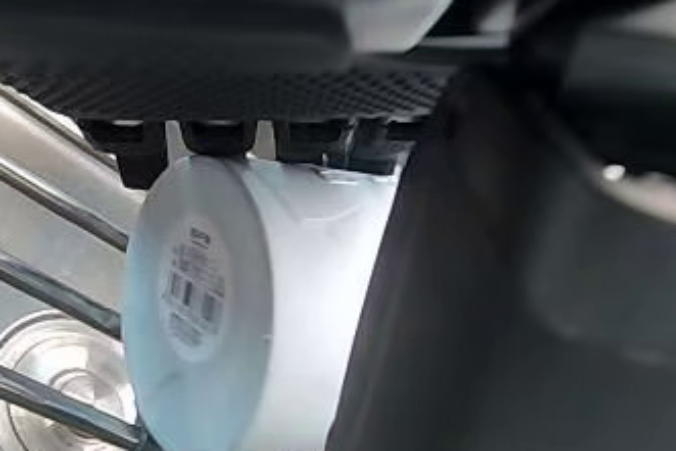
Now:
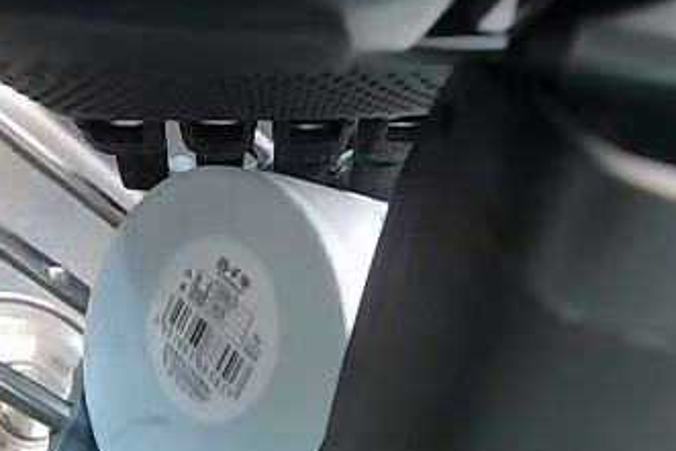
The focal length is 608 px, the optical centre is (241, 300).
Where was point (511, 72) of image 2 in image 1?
on the gripper
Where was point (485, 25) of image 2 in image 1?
on the gripper
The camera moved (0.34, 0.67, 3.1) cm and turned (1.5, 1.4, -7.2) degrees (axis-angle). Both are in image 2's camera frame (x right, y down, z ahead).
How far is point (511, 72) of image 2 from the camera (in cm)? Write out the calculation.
In image 1: it moves with the camera, so can't triangulate
Depth ≈ 4.8 cm
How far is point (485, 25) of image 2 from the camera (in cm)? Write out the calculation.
In image 1: it moves with the camera, so can't triangulate
Depth ≈ 5.0 cm
